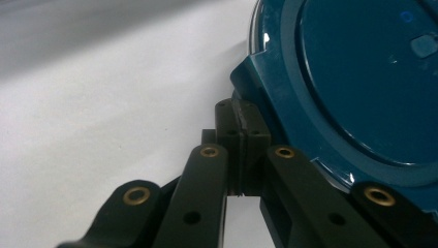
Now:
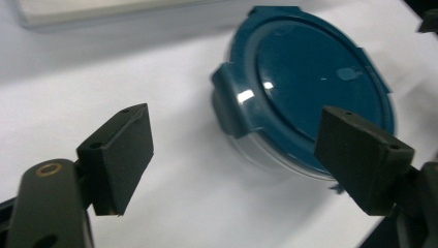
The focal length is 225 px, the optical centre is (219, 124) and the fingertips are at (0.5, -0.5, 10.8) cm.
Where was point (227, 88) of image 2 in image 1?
[261, 95]
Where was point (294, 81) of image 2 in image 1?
[355, 72]
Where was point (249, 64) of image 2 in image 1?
[289, 51]
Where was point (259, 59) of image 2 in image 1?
[303, 41]
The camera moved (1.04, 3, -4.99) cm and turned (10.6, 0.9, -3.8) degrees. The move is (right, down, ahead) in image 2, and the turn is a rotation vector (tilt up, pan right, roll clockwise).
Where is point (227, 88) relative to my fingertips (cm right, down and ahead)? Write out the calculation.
In image 1: (261, 95)
Lens distortion: small
With the camera's turn undone = (261, 95) rotated by (-10.6, -0.9, 3.8) degrees = (258, 139)
Parallax in y = 139 - 88 = 51 px
Pixels from centre = 139 - 124 = 15 px
Depth = (focal length × move down - pixels from centre × move ahead) / parallax = (225 × 3 - 15 × (-4.99)) / 51 = (675 - (-74.85)) / 51 = 749.85 / 51 = 14.7 cm
Right of the camera = (x - centre x) × depth / focal length = (227 - 219) × 14.7 / 225 = 0.5 cm
Down from the camera = (y - centre y) × depth / focal length = (88 - 124) × 14.7 / 225 = -2.4 cm
Offset = (right, down, depth) - fingertips = (0.5, -2.4, 14.7) - (0.5, -0.5, 10.8) = (0.0, -1.9, 3.9) cm
Between the fingers? no
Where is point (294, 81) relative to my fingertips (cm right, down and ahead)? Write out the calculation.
In image 1: (355, 72)
Lens distortion: small
With the camera's turn undone = (355, 72) rotated by (-10.6, -0.9, 3.8) degrees = (349, 123)
Parallax in x = 349 - 294 = 55 px
Pixels from centre = 349 - 219 = 130 px
Depth = (focal length × move right - pixels from centre × move ahead) / parallax = (225 × 1.04 - 130 × (-4.99)) / 55 = (234 - (-648.7)) / 55 = 882.7 / 55 = 16.0 cm
Right of the camera = (x - centre x) × depth / focal length = (294 - 219) × 16.0 / 225 = 5.3 cm
Down from the camera = (y - centre y) × depth / focal length = (81 - 124) × 16.0 / 225 = -3.1 cm
Offset = (right, down, depth) - fingertips = (5.3, -3.1, 16.0) - (0.5, -0.5, 10.8) = (4.8, -2.6, 5.2) cm
Between the fingers? no
